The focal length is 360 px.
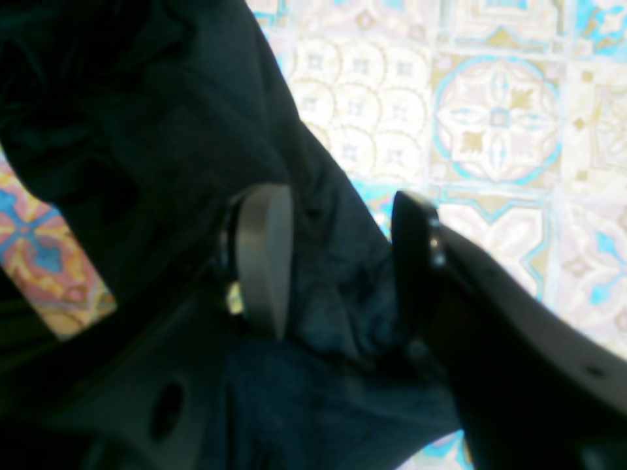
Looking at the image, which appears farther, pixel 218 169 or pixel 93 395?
pixel 218 169

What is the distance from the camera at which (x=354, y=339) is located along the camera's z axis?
197 millimetres

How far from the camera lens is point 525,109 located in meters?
0.219

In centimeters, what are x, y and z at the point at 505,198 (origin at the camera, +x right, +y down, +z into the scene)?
(11.8, -2.3, 21.4)

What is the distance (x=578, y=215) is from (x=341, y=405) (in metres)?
0.184

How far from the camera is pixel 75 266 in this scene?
0.684ft

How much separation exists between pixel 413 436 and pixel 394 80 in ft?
0.692

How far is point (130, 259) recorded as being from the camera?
7.98 inches

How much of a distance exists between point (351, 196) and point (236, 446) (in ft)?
0.501

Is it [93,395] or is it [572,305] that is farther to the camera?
[572,305]

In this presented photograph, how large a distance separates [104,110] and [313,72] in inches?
4.82

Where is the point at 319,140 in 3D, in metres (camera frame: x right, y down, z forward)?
(0.004, -0.057, 0.216)

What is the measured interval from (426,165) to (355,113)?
54 millimetres

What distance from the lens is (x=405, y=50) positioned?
0.727 ft

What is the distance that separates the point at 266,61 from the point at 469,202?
0.150 m

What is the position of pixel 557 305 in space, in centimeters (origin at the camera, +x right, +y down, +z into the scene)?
(14.8, 4.3, 20.8)

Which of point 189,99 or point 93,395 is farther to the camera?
point 189,99

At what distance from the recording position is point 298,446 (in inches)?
7.70

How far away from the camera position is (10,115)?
0.680ft

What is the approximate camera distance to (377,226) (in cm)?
21.2

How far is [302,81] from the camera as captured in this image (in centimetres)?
21.9
